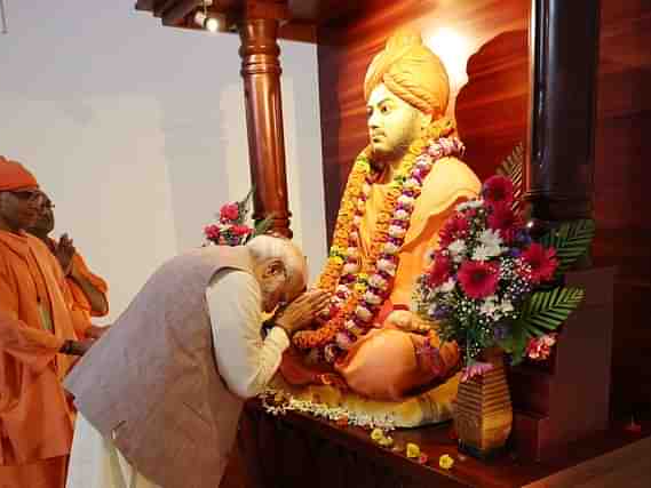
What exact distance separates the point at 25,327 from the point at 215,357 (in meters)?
1.23

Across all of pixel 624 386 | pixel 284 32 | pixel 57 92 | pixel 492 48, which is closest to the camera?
pixel 624 386

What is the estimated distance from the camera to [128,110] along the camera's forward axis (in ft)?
12.9

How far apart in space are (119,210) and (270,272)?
2.74 metres

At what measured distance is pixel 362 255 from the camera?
7.39 feet

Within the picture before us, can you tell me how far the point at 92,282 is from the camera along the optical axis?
284 centimetres

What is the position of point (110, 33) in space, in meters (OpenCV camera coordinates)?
(-1.60, -1.57, 3.83)

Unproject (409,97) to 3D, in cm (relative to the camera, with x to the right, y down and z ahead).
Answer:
(33, -58, 208)

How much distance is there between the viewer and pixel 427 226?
77.8 inches

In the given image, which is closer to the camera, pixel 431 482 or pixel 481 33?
pixel 431 482

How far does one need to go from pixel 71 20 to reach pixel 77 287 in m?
2.16

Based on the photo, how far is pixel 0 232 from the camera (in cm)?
233

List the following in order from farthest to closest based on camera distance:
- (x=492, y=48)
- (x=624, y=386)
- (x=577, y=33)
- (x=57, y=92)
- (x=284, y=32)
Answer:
1. (x=57, y=92)
2. (x=284, y=32)
3. (x=492, y=48)
4. (x=624, y=386)
5. (x=577, y=33)

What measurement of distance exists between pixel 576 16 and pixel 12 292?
2372 millimetres

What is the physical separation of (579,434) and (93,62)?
3867mm

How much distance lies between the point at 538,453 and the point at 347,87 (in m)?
2.16

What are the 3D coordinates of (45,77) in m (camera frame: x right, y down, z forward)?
(-2.03, -1.21, 3.71)

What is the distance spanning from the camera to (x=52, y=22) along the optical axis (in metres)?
3.70

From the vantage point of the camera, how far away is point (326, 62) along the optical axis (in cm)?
305

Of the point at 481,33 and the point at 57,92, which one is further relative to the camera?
the point at 57,92

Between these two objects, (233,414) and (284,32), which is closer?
(233,414)

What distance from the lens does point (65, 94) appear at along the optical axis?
3.76 metres

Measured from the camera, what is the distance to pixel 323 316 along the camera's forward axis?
2.11 meters
